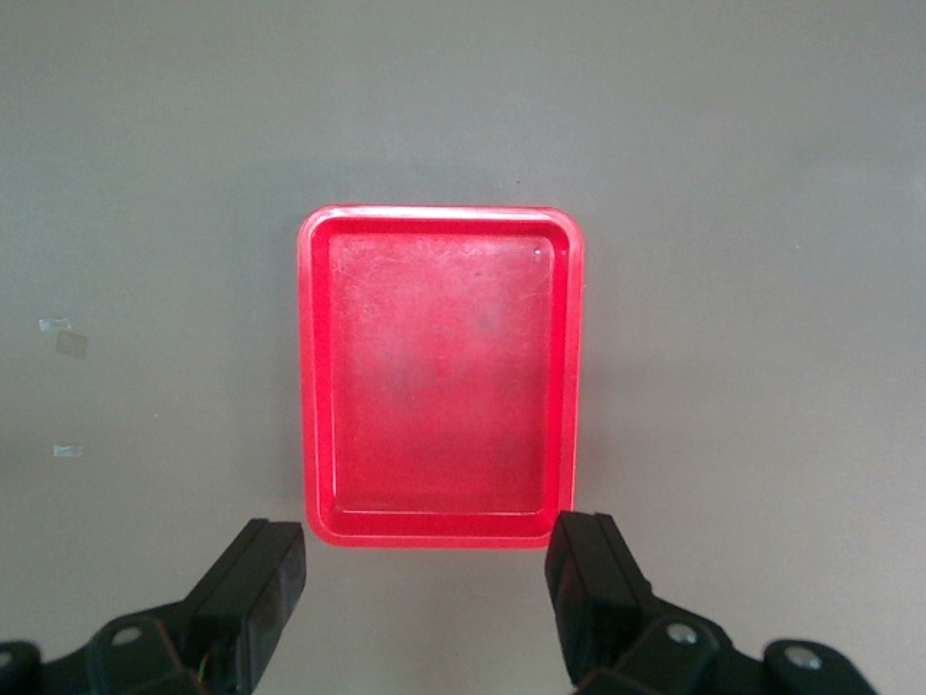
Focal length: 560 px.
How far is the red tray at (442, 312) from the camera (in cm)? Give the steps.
Actual size ~ 32.9 cm
Edge pixels: (440, 207), (440, 546)
Size in pixels = 546 - 207 = 339 px
Distance from the camera = focal length * actual size / size in pixels = 560 * 32.9 / 339 = 54.3 cm
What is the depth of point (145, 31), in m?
0.515
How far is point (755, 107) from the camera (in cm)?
52.5
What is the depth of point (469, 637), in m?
0.601
